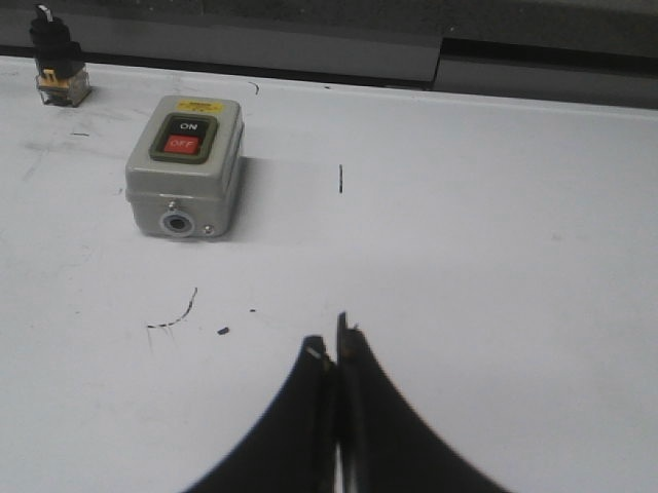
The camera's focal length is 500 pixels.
How far away does the surface at (257, 129) sit from the point where this was shot? Reply in plain English.
=> It's about 0.432 m away.
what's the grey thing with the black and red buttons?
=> it's a switch box with on and off buttons.
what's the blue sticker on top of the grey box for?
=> the sticker is yellow, not blue
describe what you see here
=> a dark gripper points over a scuffed white table that has a grey on/off switch box and a small black part with a clear, yellowish base near the back left corner.
How far back from the lens is the surface at (402, 19)? Reply in plain English.
=> Approximately 0.457 m.
So how far away from us is the switch box @ (186, 165) in this picture? Reply in plain English.
=> Approximately 0.295 m.
